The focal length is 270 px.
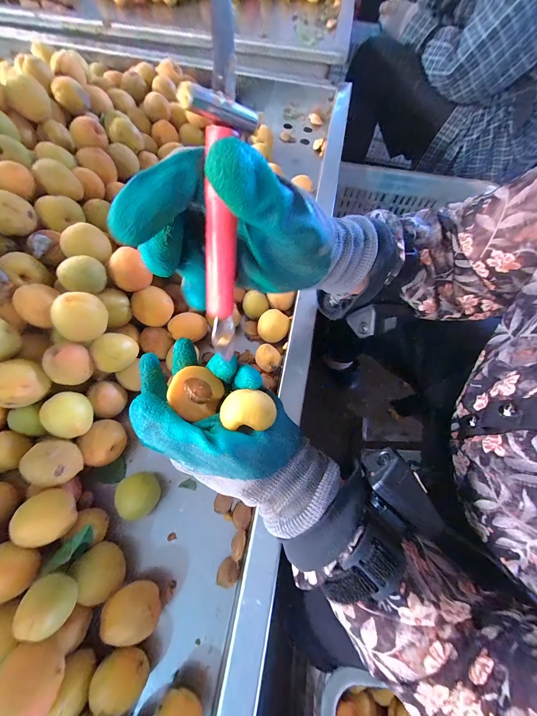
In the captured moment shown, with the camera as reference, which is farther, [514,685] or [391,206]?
[391,206]

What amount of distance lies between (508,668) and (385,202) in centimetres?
87.4

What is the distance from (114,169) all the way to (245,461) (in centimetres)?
42.9

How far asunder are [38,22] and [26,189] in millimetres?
519

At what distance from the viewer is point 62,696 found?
197 millimetres

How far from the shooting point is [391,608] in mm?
170

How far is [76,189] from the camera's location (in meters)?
0.319

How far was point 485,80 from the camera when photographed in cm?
53.2

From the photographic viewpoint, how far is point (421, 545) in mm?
210

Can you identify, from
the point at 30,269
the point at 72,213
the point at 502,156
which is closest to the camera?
the point at 30,269

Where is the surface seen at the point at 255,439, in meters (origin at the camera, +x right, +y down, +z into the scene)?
(-0.008, 0.055, 0.180)

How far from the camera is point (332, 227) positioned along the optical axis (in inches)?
6.96

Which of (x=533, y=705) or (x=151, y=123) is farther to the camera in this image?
(x=151, y=123)

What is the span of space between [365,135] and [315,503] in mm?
1093

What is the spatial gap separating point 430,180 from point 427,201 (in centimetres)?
5.6

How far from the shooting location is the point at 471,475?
238 mm

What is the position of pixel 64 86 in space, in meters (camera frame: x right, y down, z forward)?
(-0.275, -0.366, 0.359)

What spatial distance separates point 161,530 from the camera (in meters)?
0.268

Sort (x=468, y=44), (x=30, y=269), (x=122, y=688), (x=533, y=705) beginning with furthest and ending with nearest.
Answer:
(x=468, y=44), (x=30, y=269), (x=122, y=688), (x=533, y=705)

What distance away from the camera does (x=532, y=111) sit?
55.8cm

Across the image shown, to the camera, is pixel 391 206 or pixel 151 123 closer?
pixel 151 123

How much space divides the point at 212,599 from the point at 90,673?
0.104 meters

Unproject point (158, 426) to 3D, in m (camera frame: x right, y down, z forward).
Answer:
(-0.075, 0.047, 0.180)
